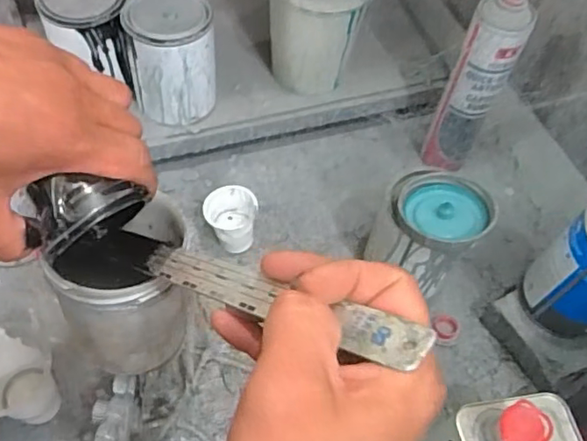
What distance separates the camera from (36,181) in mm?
290

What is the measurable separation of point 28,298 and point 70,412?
16.2 centimetres

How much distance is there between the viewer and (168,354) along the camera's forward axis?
0.405m

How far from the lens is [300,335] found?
0.195 meters

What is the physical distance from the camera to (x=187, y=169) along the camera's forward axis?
0.814m

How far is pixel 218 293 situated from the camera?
0.267m

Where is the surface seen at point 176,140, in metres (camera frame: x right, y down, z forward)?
(-0.158, -0.106, 0.761)

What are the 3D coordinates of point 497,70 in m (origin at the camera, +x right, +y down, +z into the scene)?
(0.239, -0.174, 0.698)

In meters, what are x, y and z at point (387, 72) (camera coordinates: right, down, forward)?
(0.138, -0.217, 0.869)

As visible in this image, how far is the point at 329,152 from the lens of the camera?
33.79 inches

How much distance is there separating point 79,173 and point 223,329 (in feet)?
0.373

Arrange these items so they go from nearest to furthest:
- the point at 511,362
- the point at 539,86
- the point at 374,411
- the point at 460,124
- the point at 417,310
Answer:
the point at 374,411 → the point at 417,310 → the point at 511,362 → the point at 460,124 → the point at 539,86

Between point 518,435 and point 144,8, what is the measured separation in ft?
2.004

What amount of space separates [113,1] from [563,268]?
0.595 meters

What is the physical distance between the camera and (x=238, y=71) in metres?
0.833

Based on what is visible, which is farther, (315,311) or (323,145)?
(323,145)

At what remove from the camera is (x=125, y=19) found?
26.71 inches

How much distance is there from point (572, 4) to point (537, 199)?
0.248 m

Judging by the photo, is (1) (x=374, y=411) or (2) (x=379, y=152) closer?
(1) (x=374, y=411)

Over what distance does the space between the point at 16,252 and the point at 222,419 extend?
0.381m

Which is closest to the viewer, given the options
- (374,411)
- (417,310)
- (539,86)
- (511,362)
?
(374,411)

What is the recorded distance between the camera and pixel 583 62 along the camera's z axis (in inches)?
30.19

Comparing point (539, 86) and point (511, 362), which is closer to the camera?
point (511, 362)
